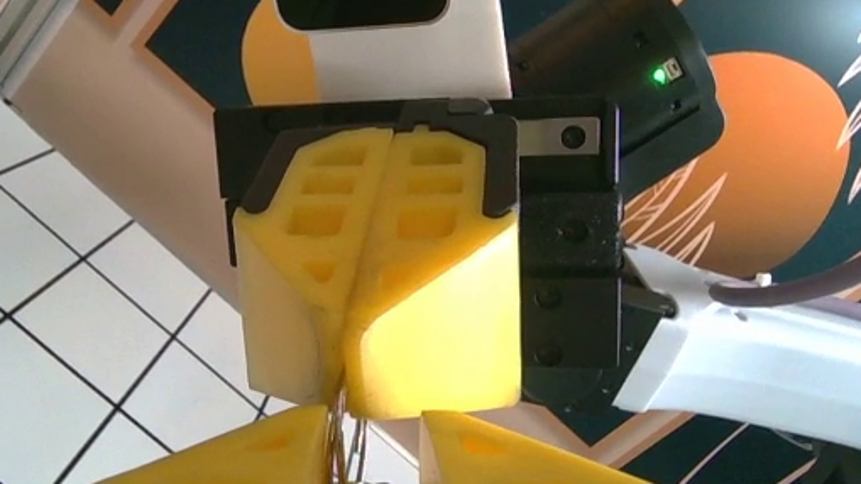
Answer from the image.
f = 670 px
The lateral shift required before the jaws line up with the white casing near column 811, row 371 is 19 centimetres right.
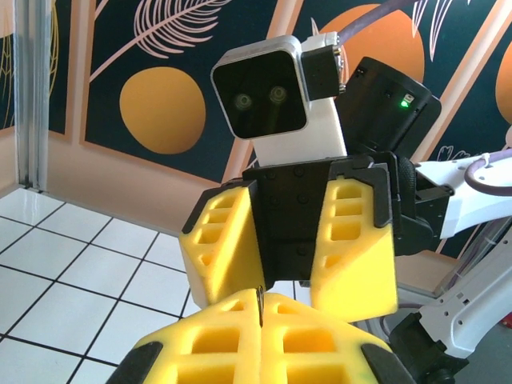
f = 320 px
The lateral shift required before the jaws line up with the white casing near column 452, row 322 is 25 centimetres right.
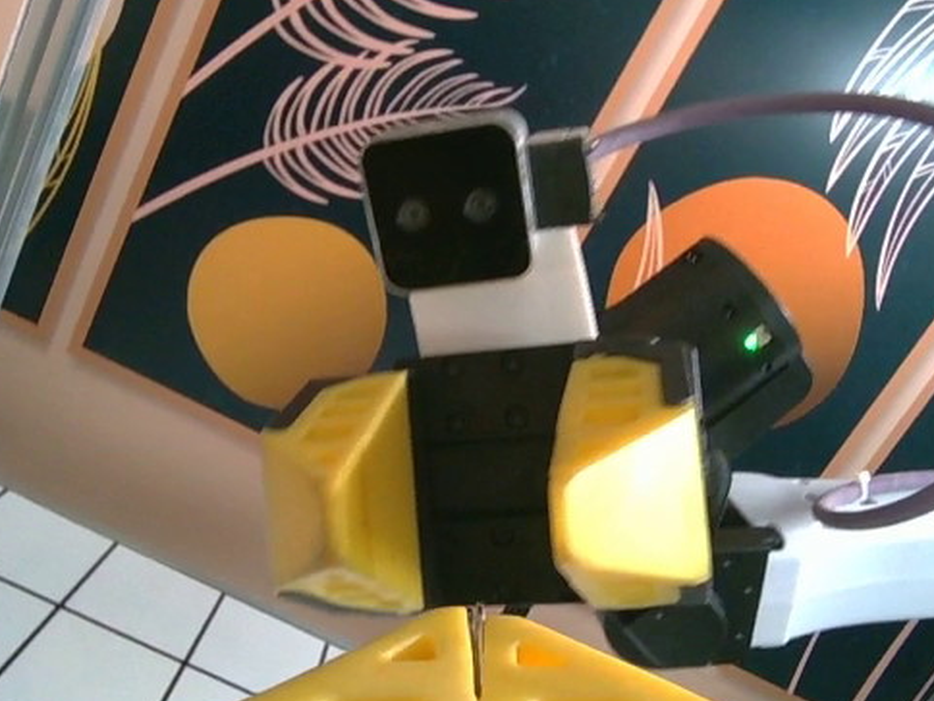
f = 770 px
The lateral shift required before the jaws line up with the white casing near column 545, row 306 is 2 centimetres right.
